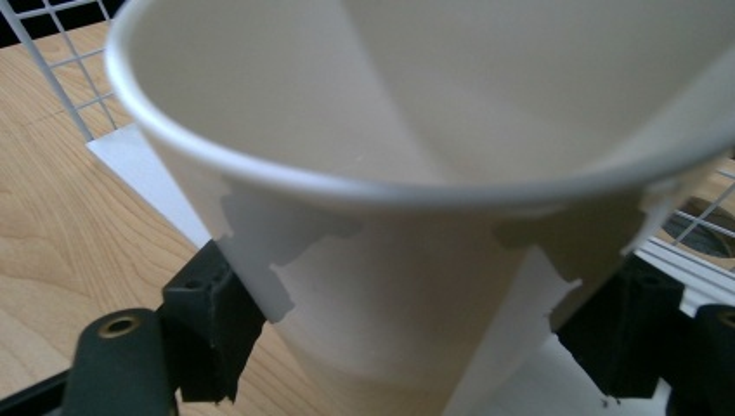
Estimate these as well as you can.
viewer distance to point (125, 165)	22.4 cm.
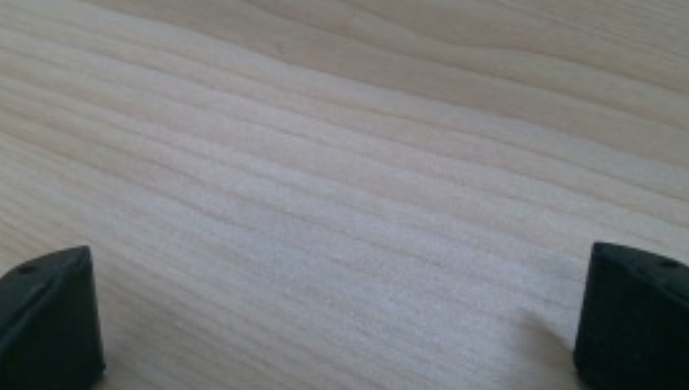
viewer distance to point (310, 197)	11.7 cm.
